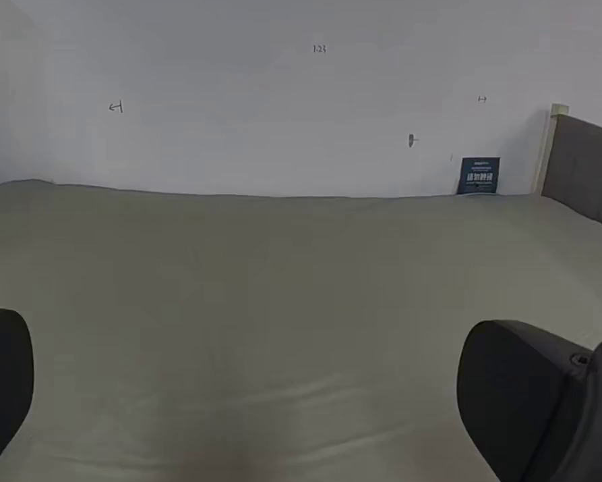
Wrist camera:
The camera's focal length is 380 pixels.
Tell me the distance from the viewpoint to the spot at (19, 279). (Unit: millimeters) Looks like 653 millimeters.
Give me the depth of the spot at (534, 181). (Unit: millimeters) The camera is 1364 millimeters from the spot at (534, 181).
Depth-wise, how much farther is the spot at (488, 80) than the spot at (85, 202) (millimeters)? Estimated 167 millimeters.
